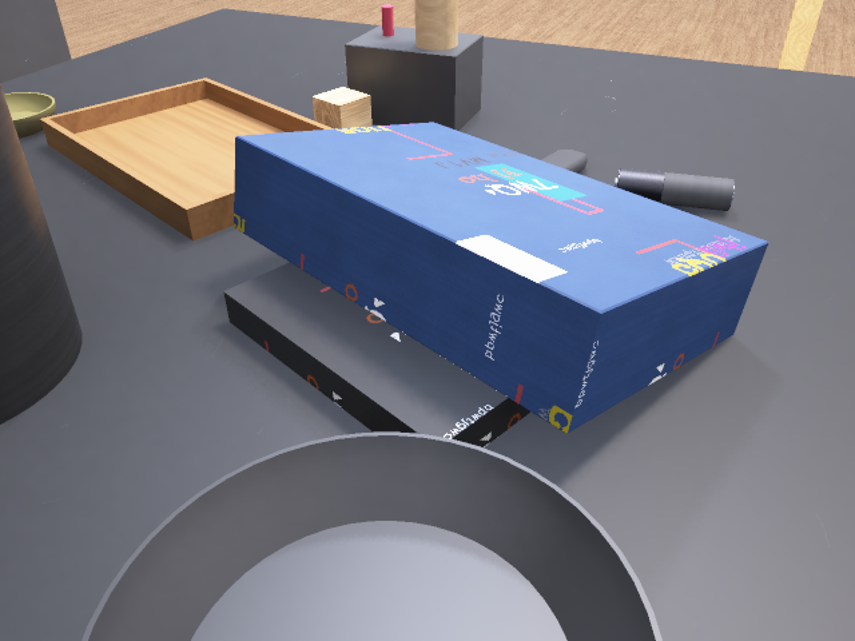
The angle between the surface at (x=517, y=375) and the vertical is 12°.
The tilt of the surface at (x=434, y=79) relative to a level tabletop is 90°.
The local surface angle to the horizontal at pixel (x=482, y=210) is 12°.
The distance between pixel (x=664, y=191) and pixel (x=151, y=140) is 26.7 cm.
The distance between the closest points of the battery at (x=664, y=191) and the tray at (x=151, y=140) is 11.9 cm.
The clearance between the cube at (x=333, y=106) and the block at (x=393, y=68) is 0.8 cm.
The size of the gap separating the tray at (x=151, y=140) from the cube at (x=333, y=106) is 1.0 cm.
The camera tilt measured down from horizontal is 35°.
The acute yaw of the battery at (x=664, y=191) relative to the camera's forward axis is 75°.
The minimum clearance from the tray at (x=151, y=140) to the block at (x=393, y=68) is 3.9 cm.
